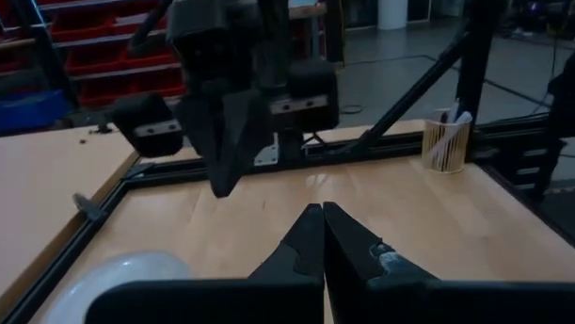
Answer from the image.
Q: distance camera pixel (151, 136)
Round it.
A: I'd say 28 cm.
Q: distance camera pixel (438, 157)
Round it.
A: I'd say 57 cm.
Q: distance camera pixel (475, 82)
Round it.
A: I'd say 55 cm.
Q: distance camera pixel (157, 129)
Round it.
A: I'd say 28 cm.
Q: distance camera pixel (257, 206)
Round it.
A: I'd say 55 cm.
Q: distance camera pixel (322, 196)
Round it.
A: I'd say 55 cm.
